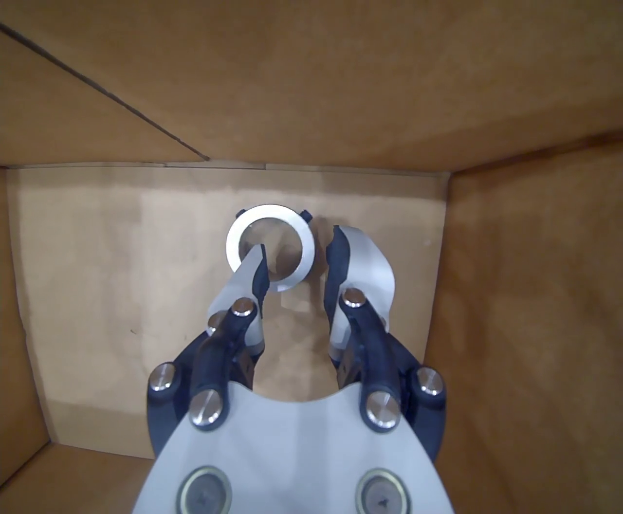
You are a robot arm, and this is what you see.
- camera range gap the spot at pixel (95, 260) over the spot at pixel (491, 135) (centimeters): 6.8
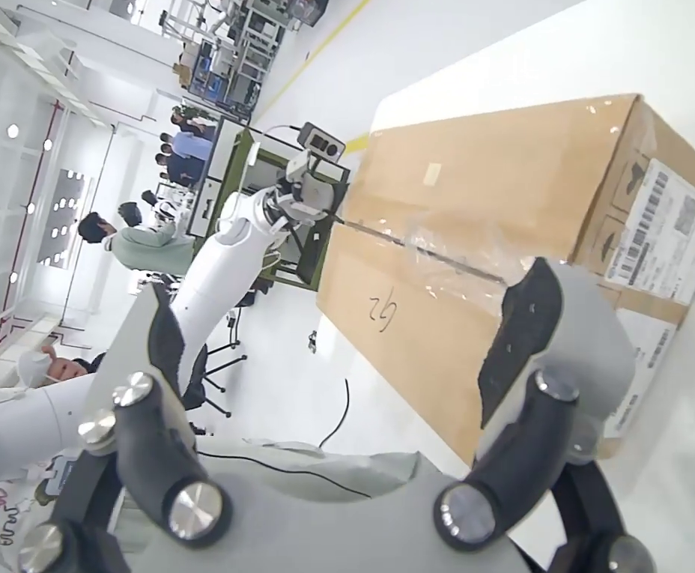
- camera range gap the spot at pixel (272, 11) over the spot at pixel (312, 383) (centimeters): 212.0
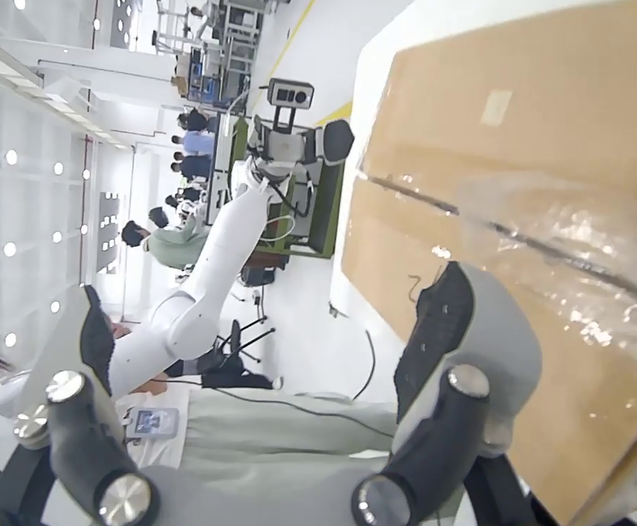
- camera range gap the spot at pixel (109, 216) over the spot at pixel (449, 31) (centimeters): 527.8
